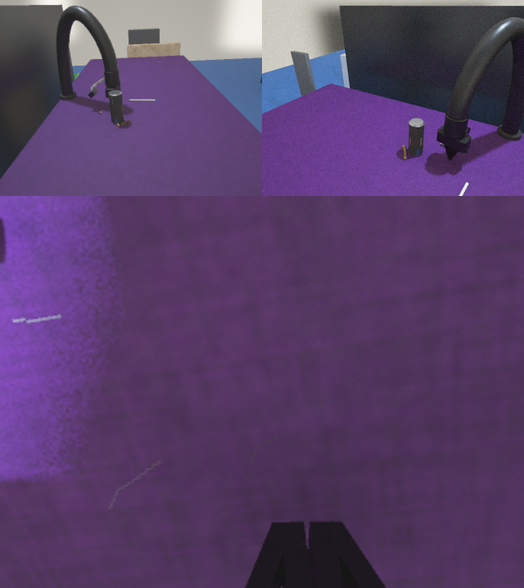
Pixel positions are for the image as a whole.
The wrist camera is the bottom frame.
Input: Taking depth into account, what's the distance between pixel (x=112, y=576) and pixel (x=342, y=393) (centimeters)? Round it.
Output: Around 6 centimeters
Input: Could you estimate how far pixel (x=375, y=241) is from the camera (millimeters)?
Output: Around 79 millimeters
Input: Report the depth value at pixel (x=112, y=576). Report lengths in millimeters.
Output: Around 121 millimeters
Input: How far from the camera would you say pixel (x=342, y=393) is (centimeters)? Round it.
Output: Around 9 centimeters
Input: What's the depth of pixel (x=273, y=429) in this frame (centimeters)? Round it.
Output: Around 10 centimeters
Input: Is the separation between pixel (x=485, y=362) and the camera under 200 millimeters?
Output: Yes
